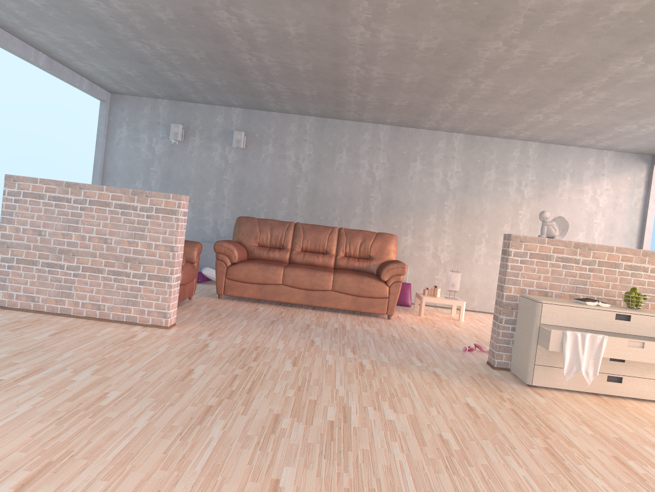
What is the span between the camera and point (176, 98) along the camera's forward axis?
7.86 m

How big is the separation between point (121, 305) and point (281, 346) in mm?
1307

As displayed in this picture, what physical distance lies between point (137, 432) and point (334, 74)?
14.0ft

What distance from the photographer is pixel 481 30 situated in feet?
13.3

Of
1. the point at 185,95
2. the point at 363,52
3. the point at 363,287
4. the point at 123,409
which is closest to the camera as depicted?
the point at 123,409

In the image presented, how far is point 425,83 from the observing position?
222 inches

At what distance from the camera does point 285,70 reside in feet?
18.9

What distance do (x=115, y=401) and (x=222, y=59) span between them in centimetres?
390

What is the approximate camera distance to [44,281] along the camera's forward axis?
4467mm

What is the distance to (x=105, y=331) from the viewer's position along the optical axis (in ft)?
13.5

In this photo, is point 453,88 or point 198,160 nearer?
point 453,88

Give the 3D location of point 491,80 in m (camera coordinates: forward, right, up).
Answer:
(5.26, 1.52, 1.53)

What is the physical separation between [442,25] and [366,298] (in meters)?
3.16

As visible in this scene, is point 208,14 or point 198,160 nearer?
point 208,14

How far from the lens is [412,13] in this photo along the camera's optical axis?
3915mm

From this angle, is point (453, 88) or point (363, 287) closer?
point (453, 88)

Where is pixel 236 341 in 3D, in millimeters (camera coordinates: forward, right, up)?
(4300, -686, -725)

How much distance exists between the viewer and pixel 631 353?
12.2 feet

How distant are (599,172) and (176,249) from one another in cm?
619

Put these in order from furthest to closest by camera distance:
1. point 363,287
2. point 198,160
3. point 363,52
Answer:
point 198,160 > point 363,287 > point 363,52

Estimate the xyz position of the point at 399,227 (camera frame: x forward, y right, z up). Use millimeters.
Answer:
(8033, 1019, 267)

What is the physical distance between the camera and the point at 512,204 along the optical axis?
7982 mm

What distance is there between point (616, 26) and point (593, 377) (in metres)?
2.31
